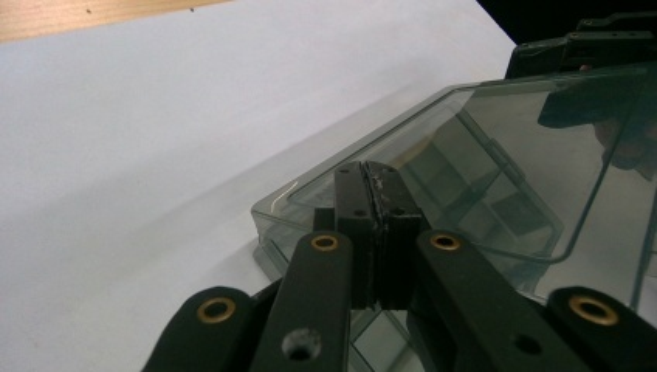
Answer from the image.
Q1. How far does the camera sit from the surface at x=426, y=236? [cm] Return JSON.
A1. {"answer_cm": 7.5}

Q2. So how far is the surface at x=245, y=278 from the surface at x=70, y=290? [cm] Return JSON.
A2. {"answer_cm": 7.9}

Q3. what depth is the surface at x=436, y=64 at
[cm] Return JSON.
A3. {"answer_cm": 35.4}

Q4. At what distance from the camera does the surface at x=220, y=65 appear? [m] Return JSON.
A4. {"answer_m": 0.241}

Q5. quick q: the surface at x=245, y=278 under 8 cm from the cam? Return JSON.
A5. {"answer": false}

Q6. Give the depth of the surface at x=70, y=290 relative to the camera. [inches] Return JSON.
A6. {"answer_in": 6.0}

